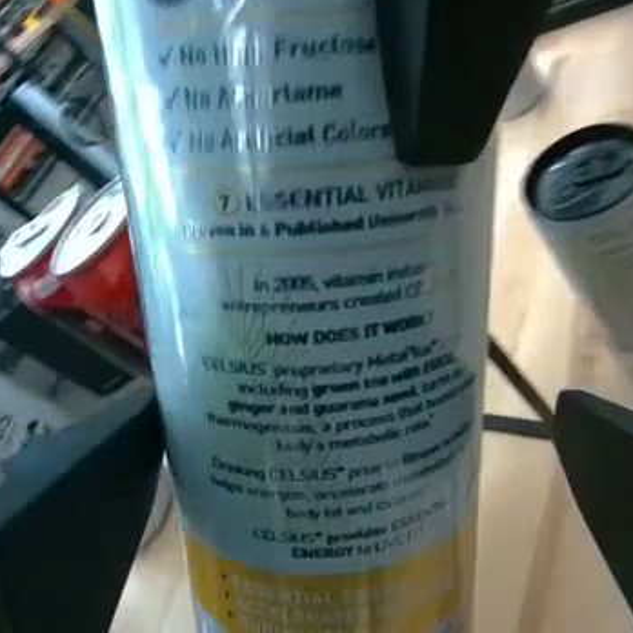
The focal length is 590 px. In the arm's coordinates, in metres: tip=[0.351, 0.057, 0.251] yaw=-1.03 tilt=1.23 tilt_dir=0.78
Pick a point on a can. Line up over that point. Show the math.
Can: pixel (604, 208)
Going straight down, the gripper lands at: (363, 413)
Error right in the picture ≈ 0.064 m
Error up in the picture ≈ 0.133 m
Picture right, in the arm's axes = (cos(yaw), sin(yaw)) = (cos(-1.03), sin(-1.03)) = (0.515, -0.857)
Picture up, in the arm's axes = (-sin(yaw), cos(yaw)) = (0.857, 0.515)
Move = error right × picture right + error up × picture up = 0.064 × (0.515, -0.857) + 0.133 × (0.857, 0.515) = (0.147, 0.014) m
Target = tip + move = (0.351, 0.057) + (0.147, 0.014) = (0.498, 0.071) m
Length of the move = √(0.147² + 0.014²) = 0.148 m
Lined up already (within 0.02 m)? 0.148 ≥ 0.02, so no
